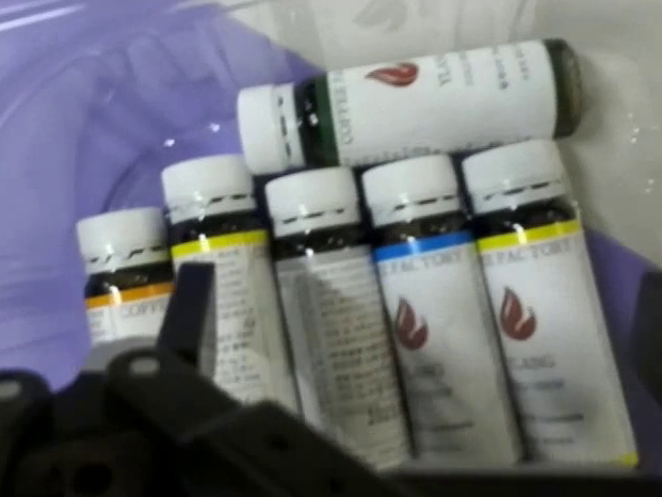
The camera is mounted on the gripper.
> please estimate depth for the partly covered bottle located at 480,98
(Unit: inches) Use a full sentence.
In this image, the depth of the partly covered bottle located at 480,98 is roughly 7.1 inches.
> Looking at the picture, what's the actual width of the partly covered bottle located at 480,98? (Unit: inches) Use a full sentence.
The span of the partly covered bottle located at 480,98 from edge to edge is 0.9 inches.
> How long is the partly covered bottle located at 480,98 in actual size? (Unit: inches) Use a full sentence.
The longest measurement of the partly covered bottle located at 480,98 is around 3.1 inches.
